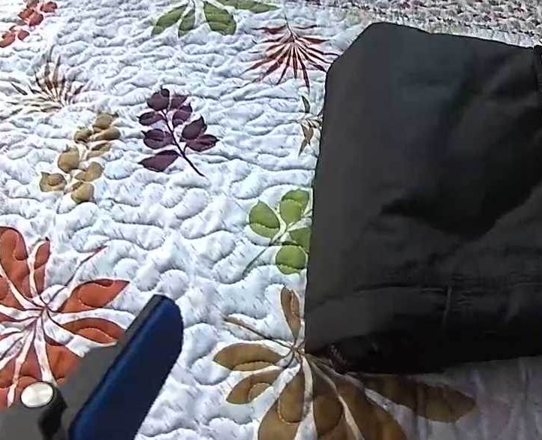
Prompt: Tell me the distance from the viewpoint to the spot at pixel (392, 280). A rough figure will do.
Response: I'd say 8 inches.

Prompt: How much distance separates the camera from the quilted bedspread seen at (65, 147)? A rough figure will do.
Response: It's about 13 inches away.

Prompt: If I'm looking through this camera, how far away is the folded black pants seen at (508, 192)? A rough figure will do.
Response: Estimated at 9 inches.

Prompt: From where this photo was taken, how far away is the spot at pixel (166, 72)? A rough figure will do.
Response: Close to 15 inches.

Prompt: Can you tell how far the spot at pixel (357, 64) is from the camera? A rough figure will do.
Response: It's about 11 inches away.

